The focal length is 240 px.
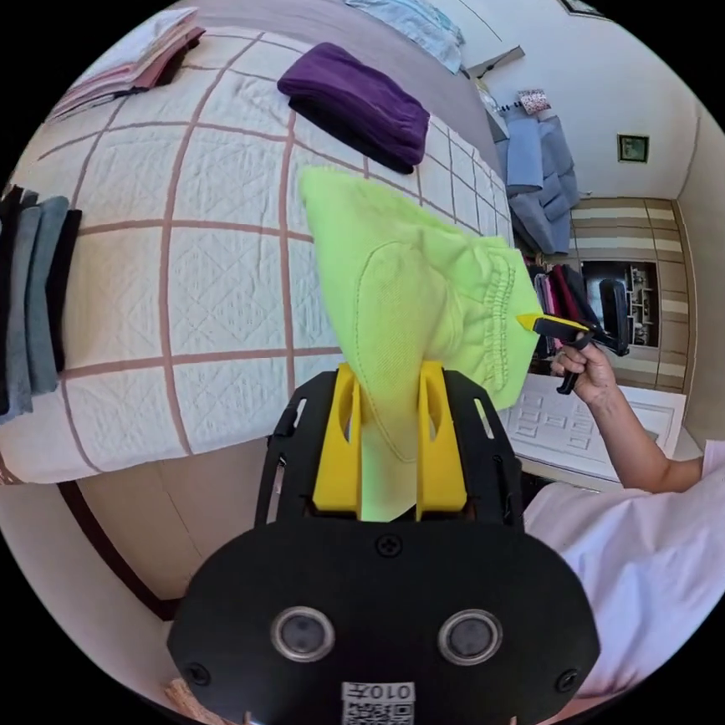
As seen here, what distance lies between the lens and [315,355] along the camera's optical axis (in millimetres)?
417

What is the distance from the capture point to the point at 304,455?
0.246 feet

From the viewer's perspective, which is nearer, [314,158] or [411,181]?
[314,158]

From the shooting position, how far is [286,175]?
0.339 metres

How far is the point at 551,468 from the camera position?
1.937 m

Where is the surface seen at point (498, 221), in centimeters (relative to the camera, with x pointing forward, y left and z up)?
(90.3, -65.0, 69.4)

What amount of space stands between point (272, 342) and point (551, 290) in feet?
3.215

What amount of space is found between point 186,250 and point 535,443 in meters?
3.060

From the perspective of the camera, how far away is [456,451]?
2.89 inches

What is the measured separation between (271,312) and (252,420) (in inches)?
7.09

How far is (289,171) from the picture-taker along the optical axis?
1.117ft

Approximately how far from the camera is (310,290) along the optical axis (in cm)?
40.0

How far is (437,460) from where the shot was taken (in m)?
0.072

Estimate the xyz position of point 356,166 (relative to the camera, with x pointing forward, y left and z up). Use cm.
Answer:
(42.2, 2.1, 43.8)

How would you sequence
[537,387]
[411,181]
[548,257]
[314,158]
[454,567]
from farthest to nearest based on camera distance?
[548,257]
[537,387]
[411,181]
[314,158]
[454,567]

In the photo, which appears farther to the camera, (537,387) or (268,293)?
(537,387)

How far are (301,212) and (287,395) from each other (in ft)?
1.073

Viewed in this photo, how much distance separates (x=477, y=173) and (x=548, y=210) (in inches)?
112.31

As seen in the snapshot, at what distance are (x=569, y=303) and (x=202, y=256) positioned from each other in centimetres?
109.1

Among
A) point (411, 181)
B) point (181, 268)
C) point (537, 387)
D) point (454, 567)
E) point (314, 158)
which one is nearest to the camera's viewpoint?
point (454, 567)

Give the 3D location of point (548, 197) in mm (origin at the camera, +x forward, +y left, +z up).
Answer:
(2025, -2421, 2222)

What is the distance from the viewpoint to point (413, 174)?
20.88 inches

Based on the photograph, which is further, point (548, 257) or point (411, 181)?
point (548, 257)
